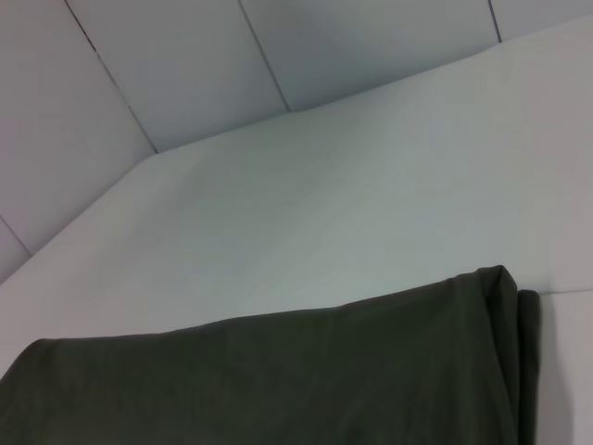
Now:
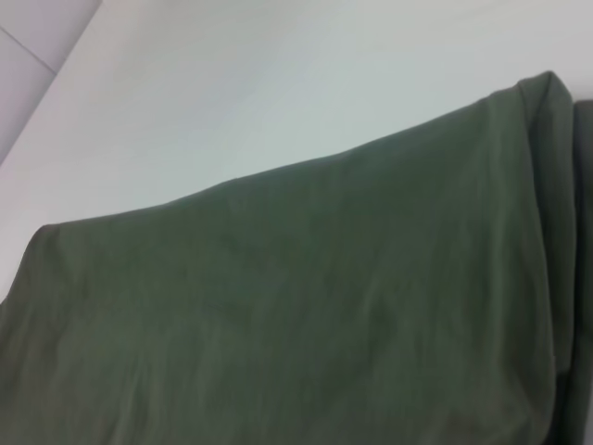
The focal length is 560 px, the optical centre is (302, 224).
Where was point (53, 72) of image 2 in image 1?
[29, 252]
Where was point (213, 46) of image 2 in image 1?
[193, 266]
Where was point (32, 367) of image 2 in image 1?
out of view
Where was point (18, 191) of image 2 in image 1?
out of view
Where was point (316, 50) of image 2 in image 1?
[289, 296]
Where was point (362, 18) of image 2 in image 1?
[336, 277]
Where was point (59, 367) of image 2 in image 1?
out of view
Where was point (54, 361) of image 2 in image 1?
out of view
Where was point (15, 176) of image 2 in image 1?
out of view
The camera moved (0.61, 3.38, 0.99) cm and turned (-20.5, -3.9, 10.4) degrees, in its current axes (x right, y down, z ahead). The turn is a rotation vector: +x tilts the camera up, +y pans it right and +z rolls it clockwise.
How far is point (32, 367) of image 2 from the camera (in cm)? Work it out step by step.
Same point in image 1: out of view, so can't triangulate
Estimated depth: about 48.3 cm
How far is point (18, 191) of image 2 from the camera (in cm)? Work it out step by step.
Same point in image 1: out of view, so can't triangulate
Estimated depth: about 78.4 cm
